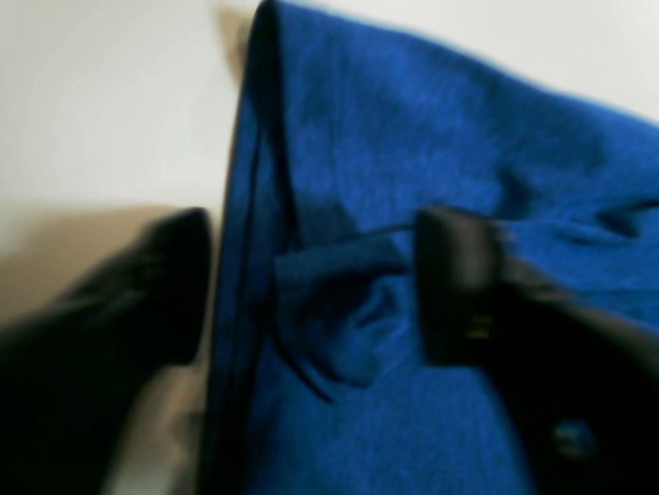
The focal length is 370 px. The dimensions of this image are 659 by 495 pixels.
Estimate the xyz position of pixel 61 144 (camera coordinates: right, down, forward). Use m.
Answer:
(-0.074, -0.028, 0.100)

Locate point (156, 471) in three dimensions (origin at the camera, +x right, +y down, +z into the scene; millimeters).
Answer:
(-51, 66, 108)

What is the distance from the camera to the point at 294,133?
0.369 ft

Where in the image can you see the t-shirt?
[423, 138]

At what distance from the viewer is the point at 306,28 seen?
0.371 feet

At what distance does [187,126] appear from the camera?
112 millimetres

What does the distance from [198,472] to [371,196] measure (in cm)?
10.0

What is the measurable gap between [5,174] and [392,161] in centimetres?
11.1

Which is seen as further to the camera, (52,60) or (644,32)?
(644,32)

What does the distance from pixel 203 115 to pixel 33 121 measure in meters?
0.044

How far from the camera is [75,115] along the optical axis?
4.01 inches

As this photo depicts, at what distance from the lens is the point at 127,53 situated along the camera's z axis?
0.107 meters

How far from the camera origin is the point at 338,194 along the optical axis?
0.386 ft

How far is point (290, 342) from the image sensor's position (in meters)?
0.110

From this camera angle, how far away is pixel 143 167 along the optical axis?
10.7cm

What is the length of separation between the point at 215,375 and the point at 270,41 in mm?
101

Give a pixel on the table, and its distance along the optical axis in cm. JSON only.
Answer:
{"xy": [12, 103], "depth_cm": 9.7}
